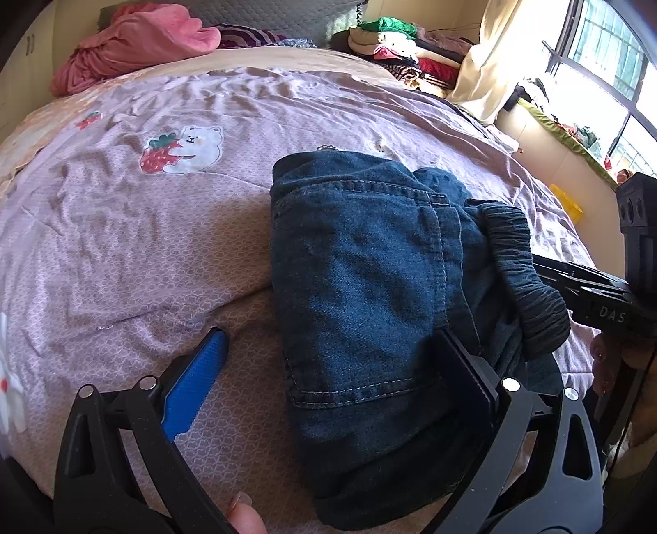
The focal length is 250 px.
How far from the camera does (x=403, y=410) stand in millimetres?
81

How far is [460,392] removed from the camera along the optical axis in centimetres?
7.5

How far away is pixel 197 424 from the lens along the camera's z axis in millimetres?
84

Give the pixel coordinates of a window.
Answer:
[608, 54]

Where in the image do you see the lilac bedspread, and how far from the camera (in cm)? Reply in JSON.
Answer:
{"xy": [144, 247], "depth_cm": 12.8}

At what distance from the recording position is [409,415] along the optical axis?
0.081 meters

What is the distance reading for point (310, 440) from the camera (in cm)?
7.8

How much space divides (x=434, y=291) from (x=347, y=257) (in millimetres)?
41

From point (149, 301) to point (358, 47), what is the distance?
6.505ft

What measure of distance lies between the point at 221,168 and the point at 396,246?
0.526ft

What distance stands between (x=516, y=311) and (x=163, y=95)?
1.744 feet

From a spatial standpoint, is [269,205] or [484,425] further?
[269,205]

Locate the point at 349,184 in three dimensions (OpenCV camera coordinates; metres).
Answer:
(0.011, -0.038, 0.119)

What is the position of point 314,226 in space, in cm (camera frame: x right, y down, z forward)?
(-0.6, -1.5, 10.8)

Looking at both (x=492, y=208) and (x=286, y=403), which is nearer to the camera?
(x=286, y=403)

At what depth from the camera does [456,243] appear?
0.114m

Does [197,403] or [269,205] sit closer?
[197,403]

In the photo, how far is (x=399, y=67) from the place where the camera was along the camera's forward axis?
119.6 cm

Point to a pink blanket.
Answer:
(136, 45)

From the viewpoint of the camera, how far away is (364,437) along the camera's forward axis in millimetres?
74
